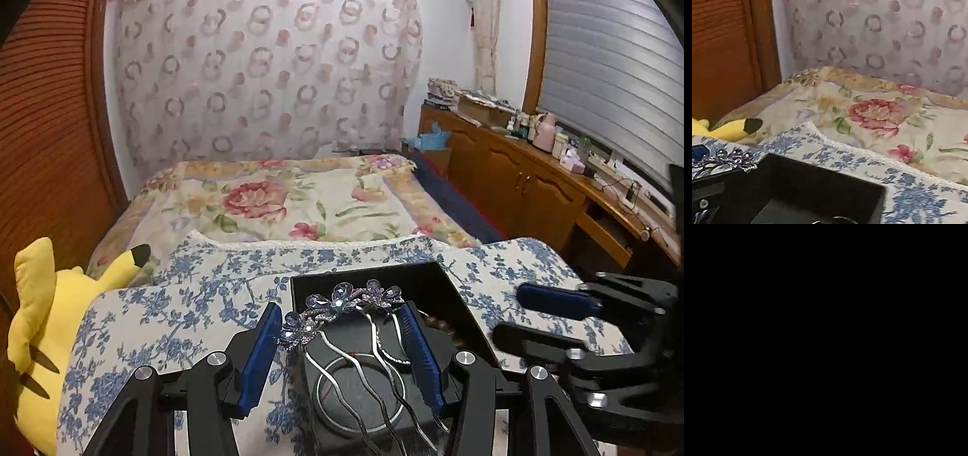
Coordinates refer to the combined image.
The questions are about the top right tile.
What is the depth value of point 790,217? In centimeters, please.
The camera is separated from point 790,217 by 23.9cm.

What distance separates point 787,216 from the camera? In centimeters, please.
Point 787,216 sits 24.2cm from the camera.

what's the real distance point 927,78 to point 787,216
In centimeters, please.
Taking depth into account, point 927,78 and point 787,216 are 190.3cm apart.

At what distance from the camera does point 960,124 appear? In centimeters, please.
The distance between the lens and point 960,124 is 96.0cm.

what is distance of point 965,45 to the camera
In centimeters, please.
In camera coordinates, point 965,45 has a depth of 165.8cm.

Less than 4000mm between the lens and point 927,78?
yep

